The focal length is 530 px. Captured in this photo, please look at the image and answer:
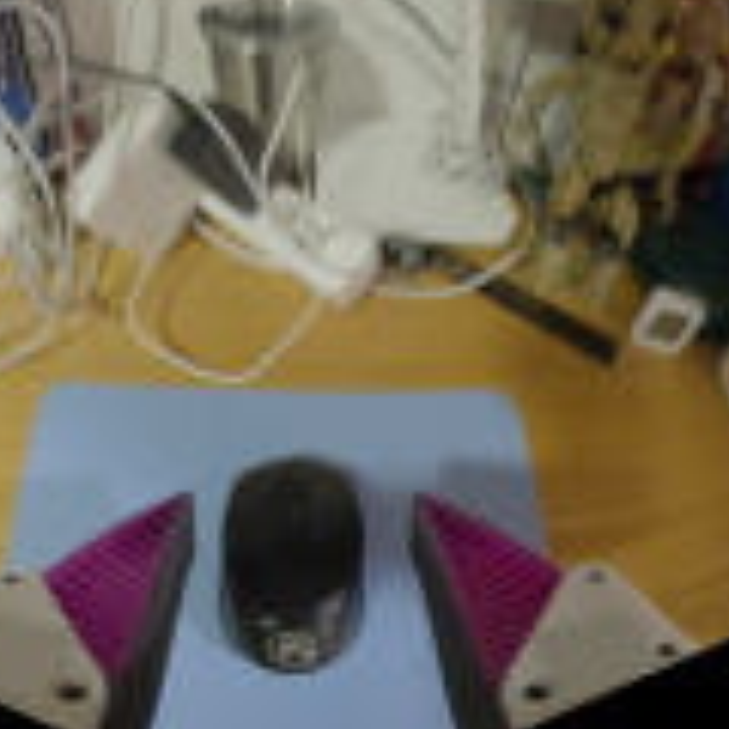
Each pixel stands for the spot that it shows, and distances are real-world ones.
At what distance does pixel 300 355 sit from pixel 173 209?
12.3 centimetres

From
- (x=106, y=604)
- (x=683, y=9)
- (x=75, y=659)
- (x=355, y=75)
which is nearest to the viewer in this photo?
(x=75, y=659)

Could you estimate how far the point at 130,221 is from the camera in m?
0.286

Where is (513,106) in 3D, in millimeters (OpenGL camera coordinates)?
(130, 208, -393)

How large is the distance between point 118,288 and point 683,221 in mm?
431

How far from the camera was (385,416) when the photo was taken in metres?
0.282

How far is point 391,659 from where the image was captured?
213 millimetres

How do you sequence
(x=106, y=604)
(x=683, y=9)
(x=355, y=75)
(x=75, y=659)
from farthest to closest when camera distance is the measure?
(x=355, y=75) > (x=683, y=9) > (x=106, y=604) > (x=75, y=659)

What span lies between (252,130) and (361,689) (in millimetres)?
279

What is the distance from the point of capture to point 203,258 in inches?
13.12

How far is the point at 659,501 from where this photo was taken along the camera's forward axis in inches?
10.58

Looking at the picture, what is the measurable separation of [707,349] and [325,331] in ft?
0.937

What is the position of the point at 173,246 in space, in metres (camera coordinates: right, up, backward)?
(-0.129, 0.079, -0.337)

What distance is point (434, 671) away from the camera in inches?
8.29

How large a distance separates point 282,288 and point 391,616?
203 millimetres

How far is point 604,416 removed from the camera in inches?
11.74

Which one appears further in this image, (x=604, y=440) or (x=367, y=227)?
(x=367, y=227)

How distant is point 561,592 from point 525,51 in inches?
15.70

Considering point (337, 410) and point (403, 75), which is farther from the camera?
point (403, 75)

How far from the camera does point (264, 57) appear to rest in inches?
10.71

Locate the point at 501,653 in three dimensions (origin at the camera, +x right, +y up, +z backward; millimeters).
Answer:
(29, -59, -94)

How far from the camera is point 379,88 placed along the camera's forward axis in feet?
1.283

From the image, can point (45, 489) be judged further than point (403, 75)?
No
